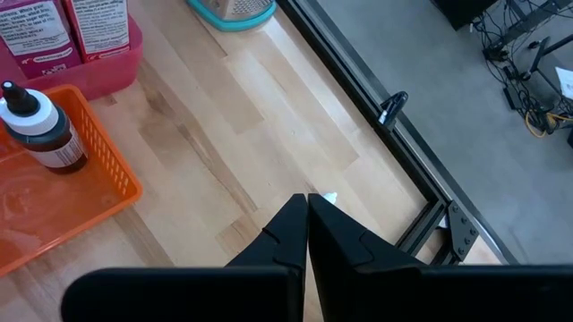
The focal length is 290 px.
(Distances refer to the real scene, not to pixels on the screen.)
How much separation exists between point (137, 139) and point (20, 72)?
12.0 centimetres

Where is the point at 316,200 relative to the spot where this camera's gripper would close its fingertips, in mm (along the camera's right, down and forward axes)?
(0, -5, -10)

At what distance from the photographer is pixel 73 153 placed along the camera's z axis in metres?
0.234

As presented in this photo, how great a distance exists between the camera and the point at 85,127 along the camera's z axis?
24.9 cm

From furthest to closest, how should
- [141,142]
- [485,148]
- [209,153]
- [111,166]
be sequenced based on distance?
[485,148] → [209,153] → [141,142] → [111,166]

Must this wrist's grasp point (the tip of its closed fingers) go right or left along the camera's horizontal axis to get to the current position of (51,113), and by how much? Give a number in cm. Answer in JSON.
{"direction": "left", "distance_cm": 16.3}

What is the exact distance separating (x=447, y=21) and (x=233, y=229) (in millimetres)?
2712

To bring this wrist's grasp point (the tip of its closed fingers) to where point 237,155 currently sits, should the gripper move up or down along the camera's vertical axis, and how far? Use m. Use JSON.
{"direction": "up", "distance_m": 0.024}

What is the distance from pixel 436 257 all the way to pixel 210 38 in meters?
0.413

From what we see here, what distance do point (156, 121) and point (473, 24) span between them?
2.894 metres

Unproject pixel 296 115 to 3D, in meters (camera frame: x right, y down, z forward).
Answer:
(0.016, -0.058, 0.385)

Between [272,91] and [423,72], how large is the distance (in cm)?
193.5

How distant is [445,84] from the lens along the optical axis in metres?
2.035

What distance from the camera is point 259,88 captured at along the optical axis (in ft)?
1.234

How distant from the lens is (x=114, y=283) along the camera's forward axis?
3.5 centimetres

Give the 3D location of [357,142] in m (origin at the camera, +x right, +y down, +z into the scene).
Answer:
(0.102, -0.024, 0.409)

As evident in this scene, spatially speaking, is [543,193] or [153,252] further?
[543,193]

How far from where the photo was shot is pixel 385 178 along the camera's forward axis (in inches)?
15.99

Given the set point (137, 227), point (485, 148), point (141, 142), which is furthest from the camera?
point (485, 148)

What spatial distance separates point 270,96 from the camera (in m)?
0.379

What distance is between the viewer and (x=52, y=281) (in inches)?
9.30

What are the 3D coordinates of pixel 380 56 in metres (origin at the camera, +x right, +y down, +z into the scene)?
(0.613, -0.663, 1.872)

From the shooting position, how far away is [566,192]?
216.5cm

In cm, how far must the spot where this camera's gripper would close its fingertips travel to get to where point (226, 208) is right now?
21.6

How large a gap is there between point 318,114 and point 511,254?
1.977m

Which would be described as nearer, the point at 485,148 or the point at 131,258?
the point at 131,258

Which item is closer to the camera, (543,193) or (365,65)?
(365,65)
